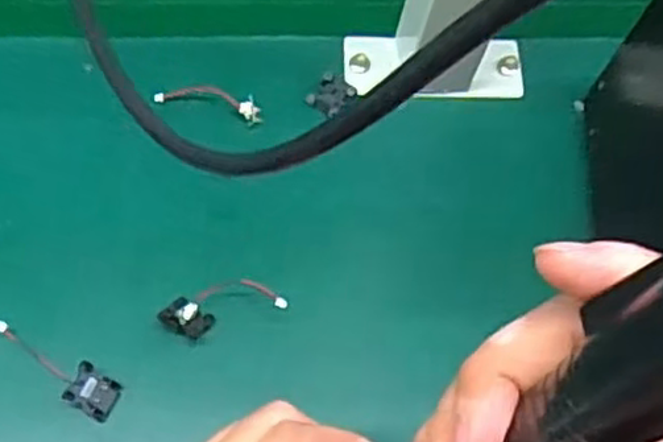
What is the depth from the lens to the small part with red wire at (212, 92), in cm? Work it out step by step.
Edge pixels: (154, 93), (262, 118)
True size across the view ≈ 6.1 cm
Size in the image = √((262 − 154)² + (118 − 93)²) = 111 px
Focal length ≈ 860 px
Distance = focal length × true size ÷ size in the image = 860 × 6.1 ÷ 111 = 47.3 cm
